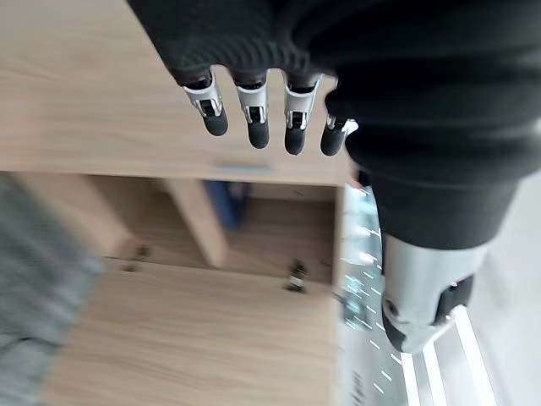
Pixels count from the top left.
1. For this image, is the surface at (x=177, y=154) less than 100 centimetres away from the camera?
yep
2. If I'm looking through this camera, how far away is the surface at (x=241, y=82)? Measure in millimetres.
approximately 151 millimetres
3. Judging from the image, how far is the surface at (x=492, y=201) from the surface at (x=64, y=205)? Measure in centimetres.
approximately 99.1 centimetres
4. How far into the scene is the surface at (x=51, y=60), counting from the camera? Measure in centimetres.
approximately 40.3 centimetres
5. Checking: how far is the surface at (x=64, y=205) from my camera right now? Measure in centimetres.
approximately 78.8 centimetres
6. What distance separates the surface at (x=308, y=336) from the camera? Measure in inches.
approximately 27.8 inches
